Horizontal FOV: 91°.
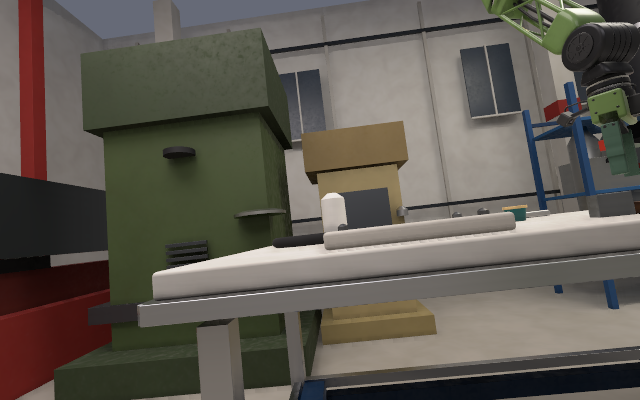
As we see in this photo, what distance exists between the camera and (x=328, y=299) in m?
0.504

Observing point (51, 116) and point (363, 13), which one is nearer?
point (51, 116)

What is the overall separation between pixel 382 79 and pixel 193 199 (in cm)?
474.6

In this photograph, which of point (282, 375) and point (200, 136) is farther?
point (200, 136)

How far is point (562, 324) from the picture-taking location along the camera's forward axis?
2.383 metres

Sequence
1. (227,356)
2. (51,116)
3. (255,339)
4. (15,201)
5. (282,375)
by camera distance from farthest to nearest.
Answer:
(51,116) → (15,201) → (255,339) → (282,375) → (227,356)

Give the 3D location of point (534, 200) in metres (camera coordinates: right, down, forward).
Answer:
(3.760, 0.009, 5.553)

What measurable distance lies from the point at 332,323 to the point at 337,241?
2165 mm

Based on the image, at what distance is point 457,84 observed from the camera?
5832 millimetres

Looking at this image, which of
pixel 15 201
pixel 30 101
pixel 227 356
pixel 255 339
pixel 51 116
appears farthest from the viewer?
pixel 51 116

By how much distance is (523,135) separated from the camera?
5.673 meters

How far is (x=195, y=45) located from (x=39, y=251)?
1968mm

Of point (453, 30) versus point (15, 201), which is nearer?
point (15, 201)

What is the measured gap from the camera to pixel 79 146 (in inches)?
213.59

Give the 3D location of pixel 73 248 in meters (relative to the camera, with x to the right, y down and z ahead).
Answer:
(-2.131, 0.419, 2.739)

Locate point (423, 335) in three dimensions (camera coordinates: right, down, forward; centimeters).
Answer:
(81.0, 106.0, 247.9)

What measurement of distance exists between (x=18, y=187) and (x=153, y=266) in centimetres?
116.5

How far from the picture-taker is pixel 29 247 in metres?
2.352

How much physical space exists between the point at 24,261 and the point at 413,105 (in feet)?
18.710

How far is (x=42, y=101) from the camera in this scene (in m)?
3.812

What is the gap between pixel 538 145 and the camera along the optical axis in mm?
5641

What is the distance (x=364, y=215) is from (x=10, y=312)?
277.0 centimetres

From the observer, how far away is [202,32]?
245.18 inches
